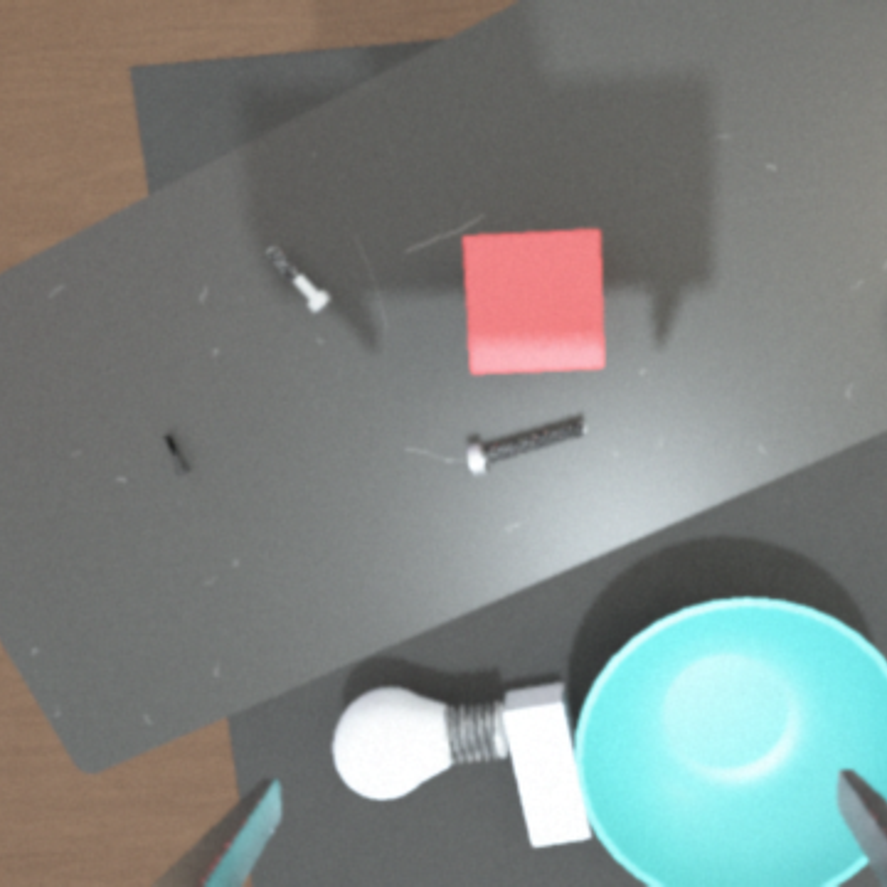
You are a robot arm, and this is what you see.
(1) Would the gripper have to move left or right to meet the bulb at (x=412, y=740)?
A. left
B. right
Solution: A
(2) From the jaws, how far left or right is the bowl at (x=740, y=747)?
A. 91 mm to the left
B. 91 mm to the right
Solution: B
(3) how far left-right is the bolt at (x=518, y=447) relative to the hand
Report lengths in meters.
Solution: 0.018 m to the left
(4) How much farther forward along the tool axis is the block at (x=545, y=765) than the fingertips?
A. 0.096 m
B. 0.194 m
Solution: B
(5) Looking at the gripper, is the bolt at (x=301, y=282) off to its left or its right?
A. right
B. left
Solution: B
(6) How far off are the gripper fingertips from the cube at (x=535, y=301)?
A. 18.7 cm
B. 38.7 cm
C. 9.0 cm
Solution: A
